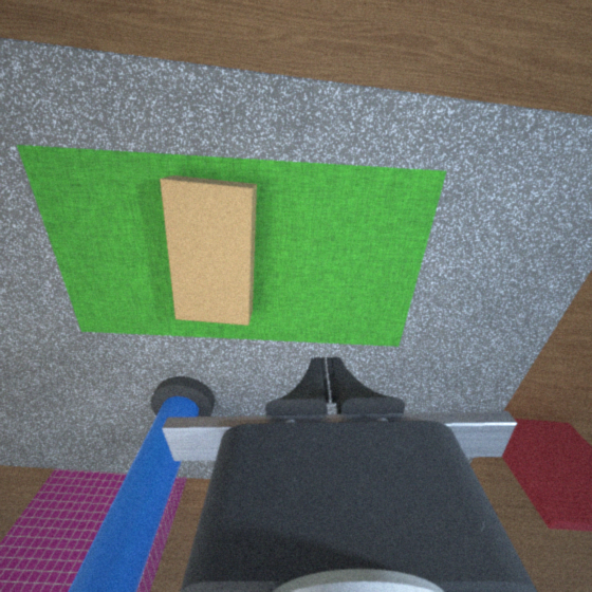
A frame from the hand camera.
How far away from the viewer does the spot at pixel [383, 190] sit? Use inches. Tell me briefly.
It's about 12.0 inches away.
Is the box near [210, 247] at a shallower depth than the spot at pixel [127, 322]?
yes
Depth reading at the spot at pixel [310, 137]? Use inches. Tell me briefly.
The camera is 11.2 inches from the spot at pixel [310, 137].
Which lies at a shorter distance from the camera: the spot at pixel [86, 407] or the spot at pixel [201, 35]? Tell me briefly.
The spot at pixel [86, 407] is closer.
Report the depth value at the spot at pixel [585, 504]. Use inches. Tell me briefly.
Maybe 43.1 inches.
